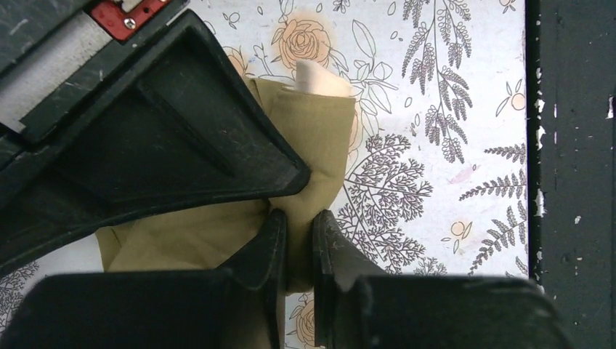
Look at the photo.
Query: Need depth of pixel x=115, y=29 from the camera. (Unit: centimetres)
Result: approx. 7.1 centimetres
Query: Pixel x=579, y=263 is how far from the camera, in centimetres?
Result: approx. 16.6 centimetres
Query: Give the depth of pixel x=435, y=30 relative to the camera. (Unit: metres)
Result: approx. 0.158 metres
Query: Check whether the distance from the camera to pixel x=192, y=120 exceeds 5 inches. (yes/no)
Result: no
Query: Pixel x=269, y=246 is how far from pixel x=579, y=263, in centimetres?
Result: approx. 17.5 centimetres
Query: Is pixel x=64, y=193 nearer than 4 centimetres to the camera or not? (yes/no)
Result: no
